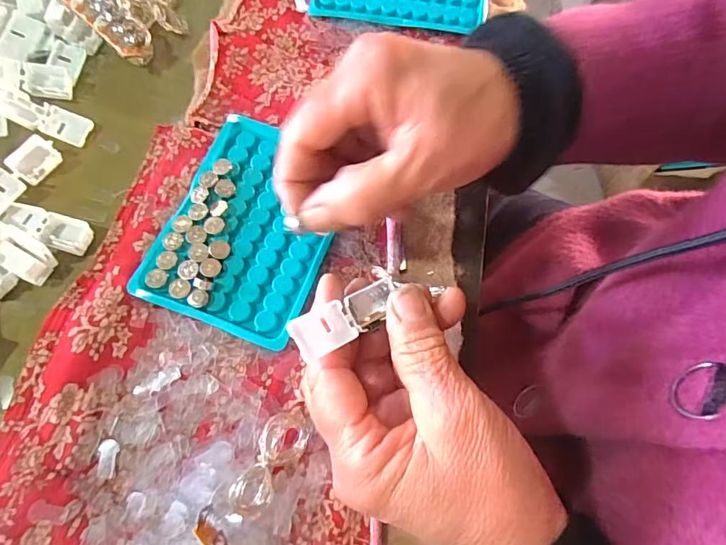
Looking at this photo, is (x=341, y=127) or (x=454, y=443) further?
(x=341, y=127)

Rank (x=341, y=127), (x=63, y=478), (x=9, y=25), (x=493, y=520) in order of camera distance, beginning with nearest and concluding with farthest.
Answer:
(x=493, y=520)
(x=341, y=127)
(x=63, y=478)
(x=9, y=25)

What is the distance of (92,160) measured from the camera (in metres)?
0.302

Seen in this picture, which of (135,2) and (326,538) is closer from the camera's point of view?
(326,538)

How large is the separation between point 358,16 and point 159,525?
347mm

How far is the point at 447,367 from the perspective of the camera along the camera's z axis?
192 mm

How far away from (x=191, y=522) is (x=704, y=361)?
0.249m

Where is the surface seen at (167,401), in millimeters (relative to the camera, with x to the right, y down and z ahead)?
(-102, 67, 244)

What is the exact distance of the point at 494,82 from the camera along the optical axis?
7.57 inches

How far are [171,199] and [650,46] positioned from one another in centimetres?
26.6

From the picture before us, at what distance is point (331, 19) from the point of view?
347mm

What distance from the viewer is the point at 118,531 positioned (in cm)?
22.1

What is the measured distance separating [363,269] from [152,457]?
0.150 metres

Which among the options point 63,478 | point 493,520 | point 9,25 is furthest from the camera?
point 9,25

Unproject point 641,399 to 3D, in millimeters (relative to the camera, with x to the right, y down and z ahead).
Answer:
(133, 61, 223)

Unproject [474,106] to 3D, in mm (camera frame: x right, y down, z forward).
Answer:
(46, -69, 193)

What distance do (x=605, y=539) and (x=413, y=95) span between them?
20.5 cm

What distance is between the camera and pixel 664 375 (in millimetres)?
222

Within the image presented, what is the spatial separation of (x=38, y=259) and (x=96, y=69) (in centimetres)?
14.8

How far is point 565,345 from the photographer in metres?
0.301

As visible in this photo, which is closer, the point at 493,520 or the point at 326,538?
the point at 493,520

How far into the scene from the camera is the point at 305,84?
1.071 ft

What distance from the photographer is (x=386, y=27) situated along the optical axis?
1.145 ft
